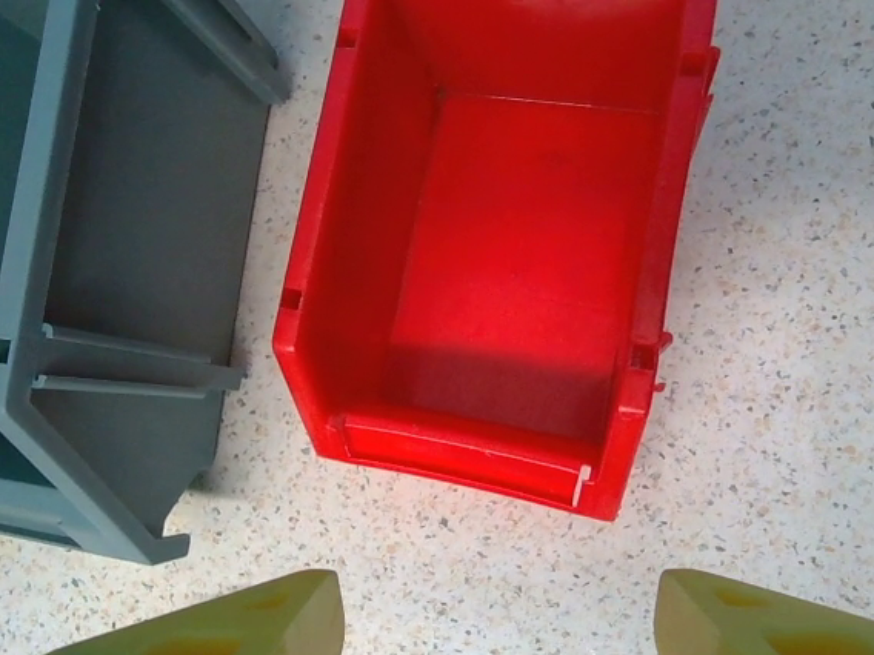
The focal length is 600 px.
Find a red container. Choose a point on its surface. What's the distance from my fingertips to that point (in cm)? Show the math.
Where the fingertips would meet: at (497, 598), depth ≈ 9.3 cm
Red container: at (471, 337), depth ≈ 26.2 cm
Ahead = object depth − fingertip depth = 26.2 − 9.3 = 16.9 cm
Right of the fingertips ≈ -0.9 cm
Down from the fingertips ≈ -5.1 cm
Straight-line distance = √(ahead² + right² + down²) = √(16.9² + (-0.9)² + (-5.1)²) = 17.7 cm
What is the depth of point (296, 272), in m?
0.196
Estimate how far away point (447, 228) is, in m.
0.267
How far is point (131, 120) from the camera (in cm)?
21.0
